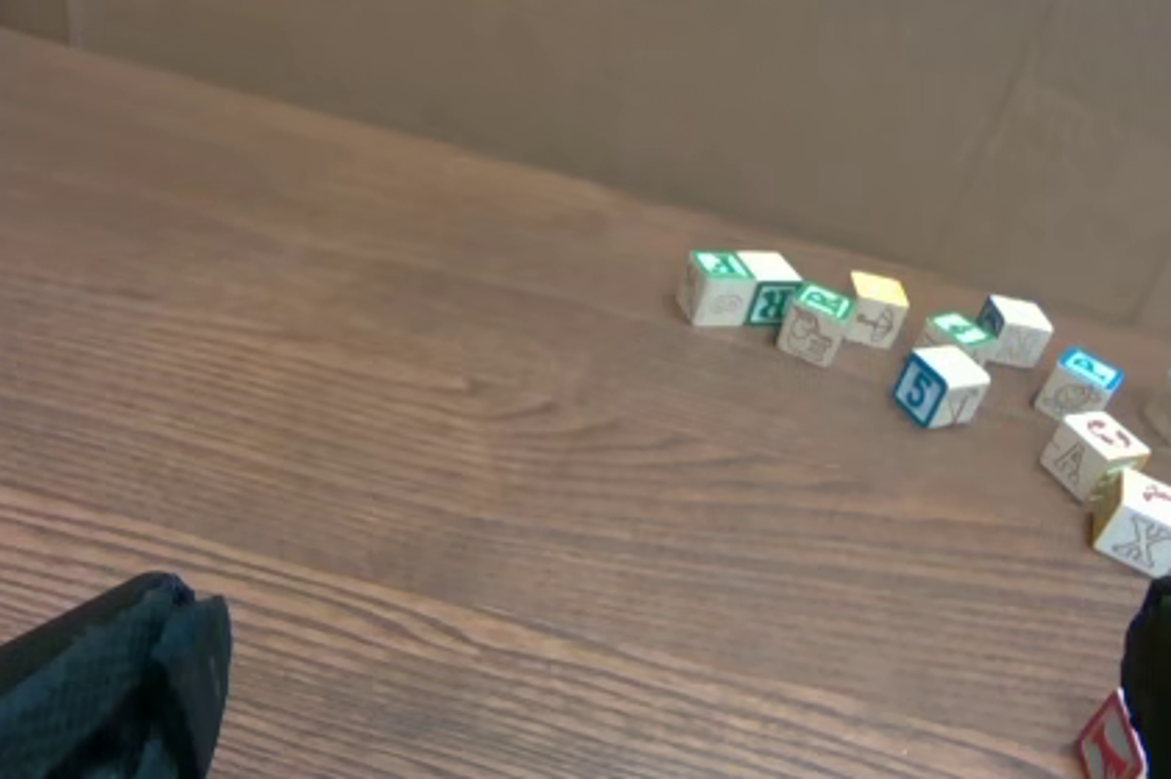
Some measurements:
Query: Which is nearer to bumping into the top border of the picture: the ball block at column 938, row 390 or the white cube at column 1144, row 513?
A: the ball block
B: the white cube
Result: A
Query: Would pulling the white cube at column 1144, row 513 toward the ball block at column 938, row 390 mean dragging it to the right in the image?
A: no
B: yes
Result: A
Query: If this photo were printed on clear film and viewed from the front, would the white cube at column 1144, row 513 be on the left or right of the ball block at column 938, row 390?
A: right
B: left
Result: A
